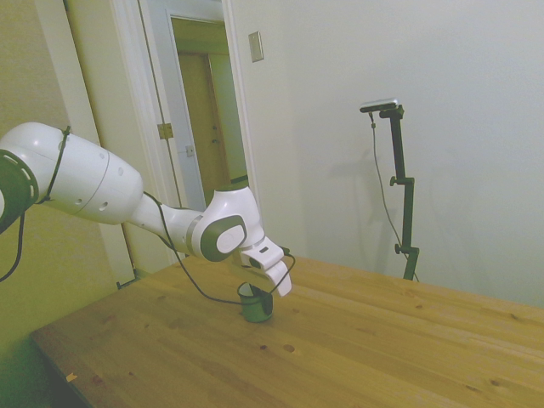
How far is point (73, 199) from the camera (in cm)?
45.8
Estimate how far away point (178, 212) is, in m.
0.718
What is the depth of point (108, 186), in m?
0.481
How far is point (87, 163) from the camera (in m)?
0.458
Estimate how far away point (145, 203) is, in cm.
64.9
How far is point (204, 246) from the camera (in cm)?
63.6
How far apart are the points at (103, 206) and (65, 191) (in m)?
0.053
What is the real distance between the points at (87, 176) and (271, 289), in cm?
44.4
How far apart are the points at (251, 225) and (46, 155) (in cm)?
39.1
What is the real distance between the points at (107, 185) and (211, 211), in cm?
22.6
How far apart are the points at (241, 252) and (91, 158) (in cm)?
36.5
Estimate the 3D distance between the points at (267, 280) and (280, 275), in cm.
4.0
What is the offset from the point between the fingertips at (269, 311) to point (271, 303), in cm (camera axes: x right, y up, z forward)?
0.6, 2.6, -1.6
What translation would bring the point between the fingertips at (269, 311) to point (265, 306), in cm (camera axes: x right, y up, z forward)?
-0.8, 2.0, -2.5
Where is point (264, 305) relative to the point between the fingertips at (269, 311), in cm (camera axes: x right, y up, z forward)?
-1.0, 2.2, -2.3
